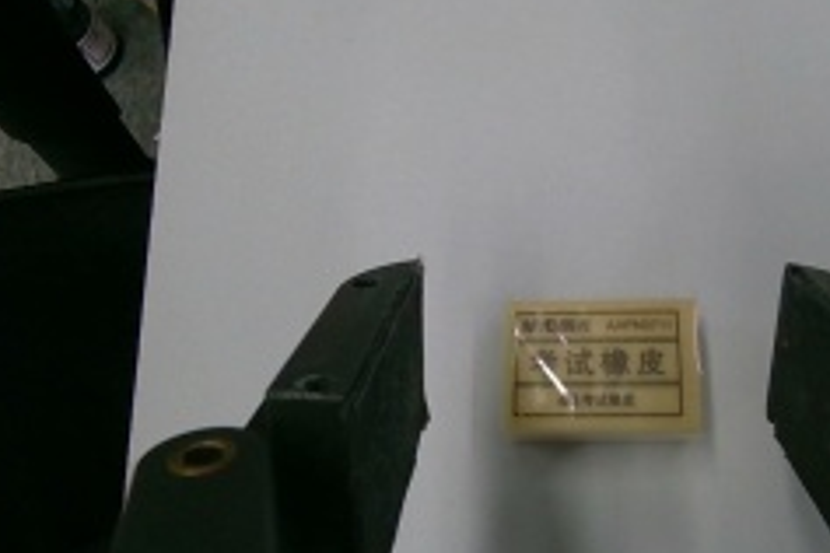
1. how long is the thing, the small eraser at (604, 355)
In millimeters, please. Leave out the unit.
32
